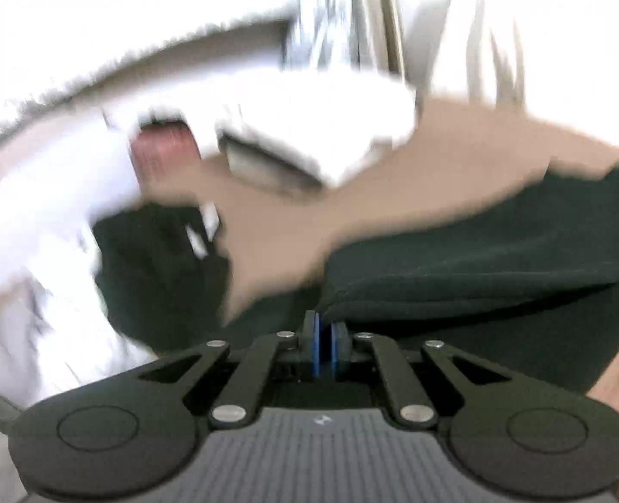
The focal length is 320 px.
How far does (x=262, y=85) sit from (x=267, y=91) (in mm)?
18

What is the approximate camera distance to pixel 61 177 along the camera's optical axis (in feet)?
2.70

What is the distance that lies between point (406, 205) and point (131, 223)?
0.36 meters

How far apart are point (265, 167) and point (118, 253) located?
25.7 cm

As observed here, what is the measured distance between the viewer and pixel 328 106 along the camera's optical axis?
46.2cm

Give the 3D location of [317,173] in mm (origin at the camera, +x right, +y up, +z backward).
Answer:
(11, 112, -451)

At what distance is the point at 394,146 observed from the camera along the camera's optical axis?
21.10 inches

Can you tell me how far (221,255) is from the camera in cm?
37.8

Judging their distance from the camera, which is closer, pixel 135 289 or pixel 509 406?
pixel 509 406

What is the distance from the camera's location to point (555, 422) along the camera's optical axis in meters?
0.05

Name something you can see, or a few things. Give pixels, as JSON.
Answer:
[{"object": "dark green garment", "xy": [489, 246]}]

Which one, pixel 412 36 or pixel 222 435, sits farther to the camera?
pixel 412 36

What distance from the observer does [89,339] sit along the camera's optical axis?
0.32 meters

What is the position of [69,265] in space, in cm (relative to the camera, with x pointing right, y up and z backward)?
(-34.2, -1.5, -36.0)

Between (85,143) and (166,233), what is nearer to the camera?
(166,233)

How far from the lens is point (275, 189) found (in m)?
0.48

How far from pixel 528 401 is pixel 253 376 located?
7.2 cm

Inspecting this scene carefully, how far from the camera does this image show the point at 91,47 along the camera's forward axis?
663mm
